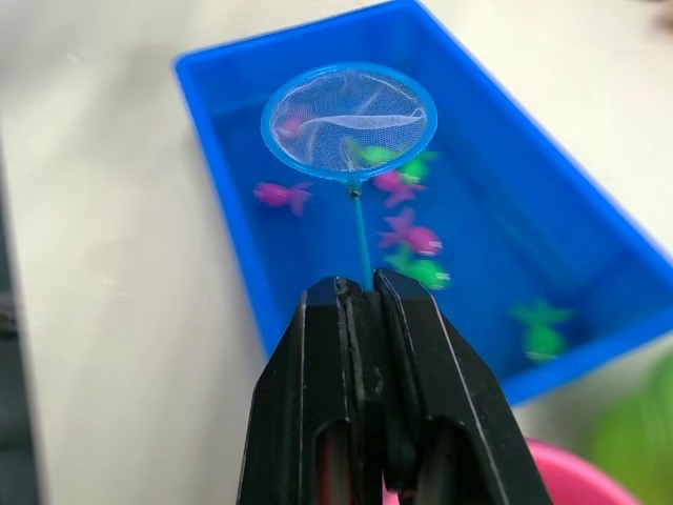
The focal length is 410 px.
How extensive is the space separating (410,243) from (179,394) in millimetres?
160

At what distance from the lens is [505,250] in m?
0.256

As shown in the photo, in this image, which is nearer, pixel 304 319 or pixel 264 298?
pixel 304 319

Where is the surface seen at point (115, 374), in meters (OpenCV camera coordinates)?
(-0.130, 0.073, 0.239)

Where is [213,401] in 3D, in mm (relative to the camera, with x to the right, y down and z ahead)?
(-68, 85, 228)

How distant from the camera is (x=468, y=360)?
0.208 ft

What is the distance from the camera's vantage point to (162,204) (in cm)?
29.6

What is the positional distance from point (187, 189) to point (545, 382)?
0.254 metres

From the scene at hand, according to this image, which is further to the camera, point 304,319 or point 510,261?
point 510,261

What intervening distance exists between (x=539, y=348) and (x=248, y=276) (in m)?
0.156

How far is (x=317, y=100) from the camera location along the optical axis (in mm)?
187

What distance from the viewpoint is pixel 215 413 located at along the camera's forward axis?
0.225 metres

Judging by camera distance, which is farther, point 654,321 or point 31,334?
point 31,334

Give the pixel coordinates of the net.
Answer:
(349, 117)

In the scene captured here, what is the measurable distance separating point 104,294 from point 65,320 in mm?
27

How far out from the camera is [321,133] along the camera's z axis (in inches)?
7.07

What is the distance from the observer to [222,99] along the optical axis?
11.58 inches

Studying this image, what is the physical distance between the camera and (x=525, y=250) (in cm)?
25.2
